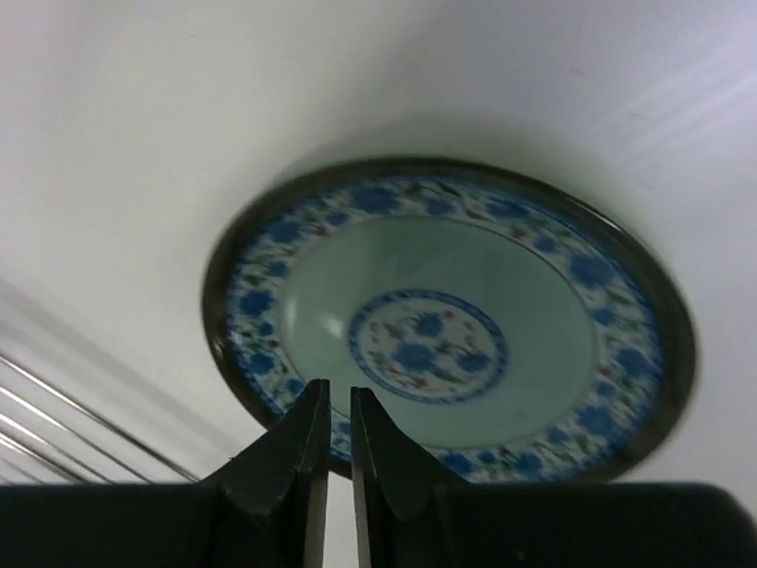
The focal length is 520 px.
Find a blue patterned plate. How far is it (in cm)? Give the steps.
Pixel: (458, 289)
Edges: (206, 300), (692, 340)
Apparent size = sqrt((692 - 206)**2 + (340 - 300)**2) = 488 px
True size ~ 14.6 cm
Depth = focal length * true size / apparent size = 520 * 14.6 / 488 = 15.6 cm
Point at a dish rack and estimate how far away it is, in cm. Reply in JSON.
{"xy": [22, 404], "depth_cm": 28.9}
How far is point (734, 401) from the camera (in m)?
0.15
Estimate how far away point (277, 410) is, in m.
0.21
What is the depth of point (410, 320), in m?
0.17
